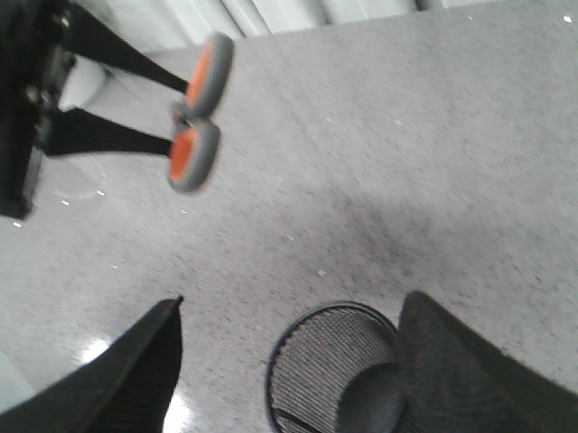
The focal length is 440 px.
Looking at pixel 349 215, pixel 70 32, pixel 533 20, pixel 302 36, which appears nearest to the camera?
pixel 70 32

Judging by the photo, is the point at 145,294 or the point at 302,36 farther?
the point at 302,36

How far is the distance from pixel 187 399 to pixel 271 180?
10.04 inches

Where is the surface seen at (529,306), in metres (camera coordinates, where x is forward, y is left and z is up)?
(0.310, -0.165, -0.069)

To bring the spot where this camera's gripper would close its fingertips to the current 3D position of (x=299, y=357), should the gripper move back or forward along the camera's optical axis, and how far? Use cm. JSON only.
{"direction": "forward", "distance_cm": 17.4}

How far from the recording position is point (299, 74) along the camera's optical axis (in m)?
0.659

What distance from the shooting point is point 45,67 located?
0.231 m

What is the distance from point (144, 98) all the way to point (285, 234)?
1.912ft

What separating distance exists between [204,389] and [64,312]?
280mm

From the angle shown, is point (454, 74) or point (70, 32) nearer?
point (70, 32)

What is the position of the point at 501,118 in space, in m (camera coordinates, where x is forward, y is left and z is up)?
(0.423, -0.199, 0.084)

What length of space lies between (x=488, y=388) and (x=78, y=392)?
6.6cm

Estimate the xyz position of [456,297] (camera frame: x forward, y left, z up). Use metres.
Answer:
(0.339, -0.125, -0.069)

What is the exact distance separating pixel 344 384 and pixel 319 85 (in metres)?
0.413

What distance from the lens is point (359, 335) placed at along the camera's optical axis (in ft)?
0.971

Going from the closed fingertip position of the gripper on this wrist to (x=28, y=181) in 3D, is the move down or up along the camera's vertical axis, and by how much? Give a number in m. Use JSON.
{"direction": "up", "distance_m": 0.045}

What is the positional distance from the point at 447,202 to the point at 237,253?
22.5 cm

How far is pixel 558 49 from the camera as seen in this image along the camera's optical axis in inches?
17.36

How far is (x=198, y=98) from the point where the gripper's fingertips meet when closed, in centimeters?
15.6

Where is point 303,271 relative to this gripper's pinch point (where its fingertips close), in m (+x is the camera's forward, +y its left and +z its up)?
(0.308, -0.010, -0.031)

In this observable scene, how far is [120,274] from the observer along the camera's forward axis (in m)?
0.568

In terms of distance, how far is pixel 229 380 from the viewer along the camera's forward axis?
39.4cm

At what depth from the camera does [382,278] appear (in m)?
0.380

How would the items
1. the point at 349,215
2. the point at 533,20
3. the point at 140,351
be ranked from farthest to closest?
the point at 533,20, the point at 349,215, the point at 140,351

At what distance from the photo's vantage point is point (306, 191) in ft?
1.619

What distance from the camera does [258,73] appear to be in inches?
28.34

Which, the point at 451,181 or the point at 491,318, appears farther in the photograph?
the point at 451,181
